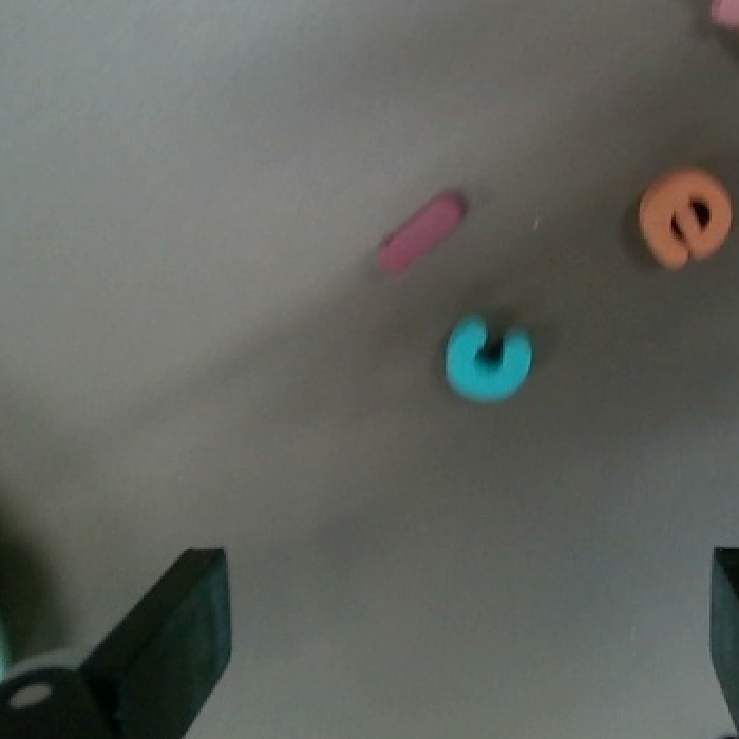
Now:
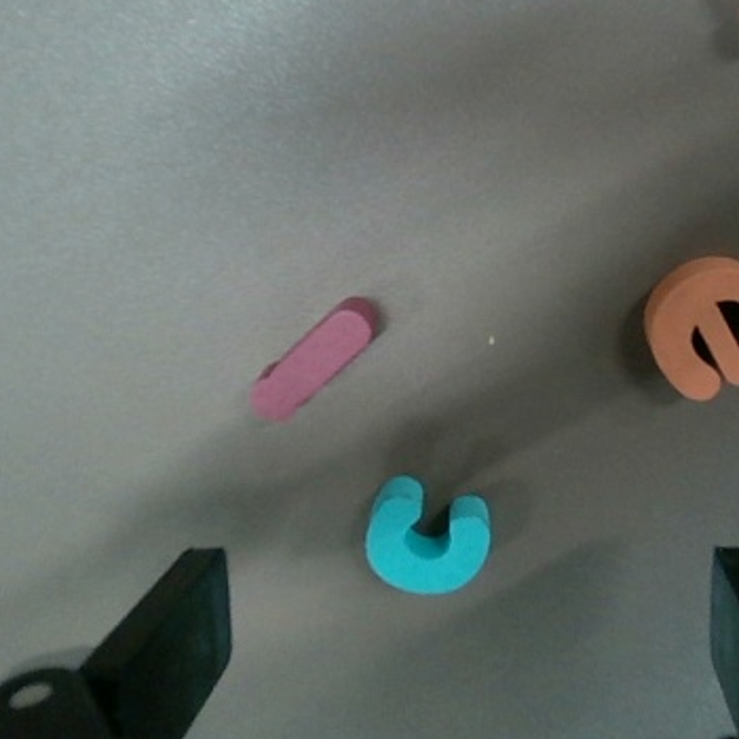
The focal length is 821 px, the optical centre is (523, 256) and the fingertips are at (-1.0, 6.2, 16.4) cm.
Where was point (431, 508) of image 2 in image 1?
[492, 337]
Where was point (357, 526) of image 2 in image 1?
[441, 350]
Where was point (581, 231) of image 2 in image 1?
[599, 150]
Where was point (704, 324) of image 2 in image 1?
[678, 215]
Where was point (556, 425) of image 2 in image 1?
[578, 281]
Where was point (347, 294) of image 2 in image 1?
[442, 188]
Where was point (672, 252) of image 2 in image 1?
[659, 165]
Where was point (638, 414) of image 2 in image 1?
[634, 275]
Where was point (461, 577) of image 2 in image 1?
[509, 389]
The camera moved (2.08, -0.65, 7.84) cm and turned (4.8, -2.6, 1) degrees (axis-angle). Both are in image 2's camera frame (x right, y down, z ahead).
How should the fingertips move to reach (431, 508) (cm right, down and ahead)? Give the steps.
Match in image 1: (492, 337)
Lens distortion: small
Corrected for the turn = (492, 337) rotated by (-4.8, 2.6, -1) degrees = (531, 407)
Parallax in y = 407 - 508 = -101 px
Pixels from centre = 407 - 256 = 151 px
Depth = (focal length * move down - pixels from centre * move ahead) / parallax = (821 * (-0.65) - 151 * 7.84) / (-101) = (-533.65 - 1183.84) / (-101) = -1717.49 / (-101) = 17.0 cm
Right of the camera = (x - centre x) * depth / focal length = (431 - 523) * 17.0 / 821 = -1.9 cm
Down from the camera = (y - centre y) * depth / focal length = (508 - 256) * 17.0 / 821 = 5.2 cm
Offset = (right, down, depth) - fingertips = (-1.9, 5.2, 17.0) - (-1.0, 6.2, 16.4) = (-0.9, -1.0, 0.6) cm
Between the fingers? maybe
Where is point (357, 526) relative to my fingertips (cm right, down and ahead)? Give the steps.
Match in image 1: (441, 350)
Lens distortion: small
Corrected for the turn = (441, 350) rotated by (-4.8, 2.6, -1) degrees = (480, 421)
Parallax in x = 480 - 357 = 123 px
Pixels from centre = 480 - 523 = -43 px
Depth = (focal length * move right - pixels from centre * move ahead) / parallax = (821 * 2.08 - (-43) * 7.84) / 123 = (1707.68 - (-337.12)) / 123 = 2044.8 / 123 = 16.6 cm
Right of the camera = (x - centre x) * depth / focal length = (357 - 523) * 16.6 / 821 = -3.4 cm
Down from the camera = (y - centre y) * depth / focal length = (526 - 256) * 16.6 / 821 = 5.5 cm
Offset = (right, down, depth) - fingertips = (-3.4, 5.5, 16.6) - (-1.0, 6.2, 16.4) = (-2.4, -0.7, 0.2) cm
Between the fingers? maybe
